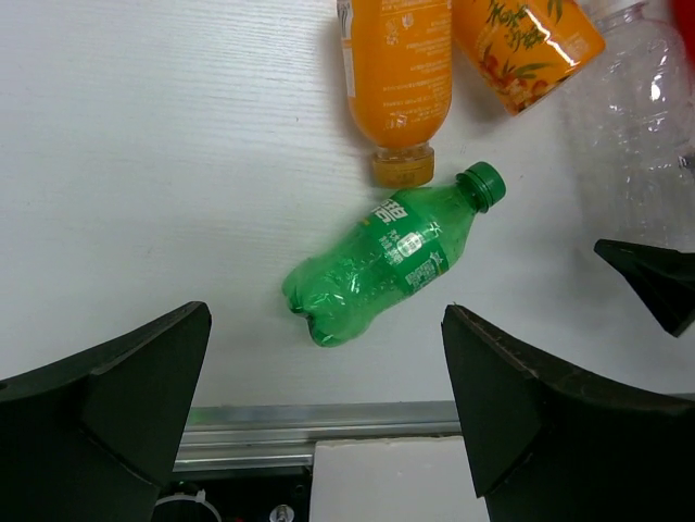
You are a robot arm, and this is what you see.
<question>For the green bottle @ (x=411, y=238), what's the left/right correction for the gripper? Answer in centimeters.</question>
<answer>right 4.8 centimeters</answer>
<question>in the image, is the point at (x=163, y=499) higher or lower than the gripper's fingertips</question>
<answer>lower</answer>
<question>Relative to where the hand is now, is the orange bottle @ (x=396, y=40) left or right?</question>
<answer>right</answer>
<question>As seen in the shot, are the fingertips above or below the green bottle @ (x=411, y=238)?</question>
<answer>below</answer>
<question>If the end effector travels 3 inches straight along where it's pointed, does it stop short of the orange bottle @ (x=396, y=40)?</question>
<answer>yes</answer>
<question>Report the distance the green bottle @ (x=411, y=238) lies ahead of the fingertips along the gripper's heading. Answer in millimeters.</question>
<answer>93 millimeters</answer>
